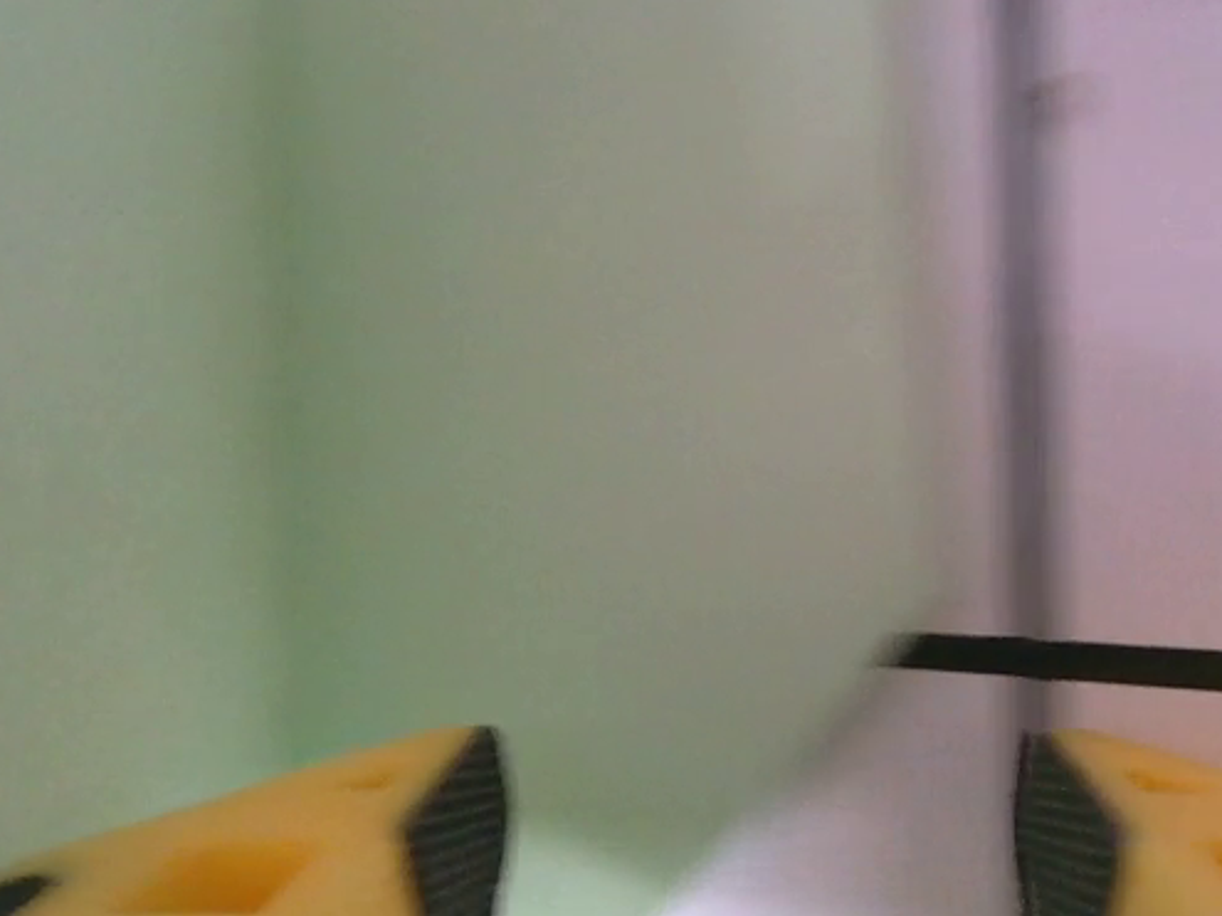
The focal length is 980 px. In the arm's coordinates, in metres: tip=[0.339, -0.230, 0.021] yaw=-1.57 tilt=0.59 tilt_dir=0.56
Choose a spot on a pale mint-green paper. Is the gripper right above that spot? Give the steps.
Pale mint-green paper: pixel (561, 351)
Going straight down, the gripper lands at: (812, 730)
Offset right in the image ≈ -0.033 m
Offset up in the image ≈ 0.044 m
Image right, in the arm's axes = (cos(yaw), sin(yaw)) = (cos(-1.57), sin(-1.57)) = (0.001, -1.000)
Image up, in the arm's axes = (-sin(yaw), cos(yaw)) = (1.000, 0.001)
Move = offset right × image right + offset up × image up = -0.033 × (0.001, -1.000) + 0.044 × (1.000, 0.001) = (0.044, 0.033) m
New position = tip + move = (0.339, -0.230) + (0.044, 0.033) = (0.383, -0.197) m
Length of the move = √(0.044² + 0.033²) = 0.055 m
Lined up (within 0.02 m)? 0.055 ≥ 0.02, so no
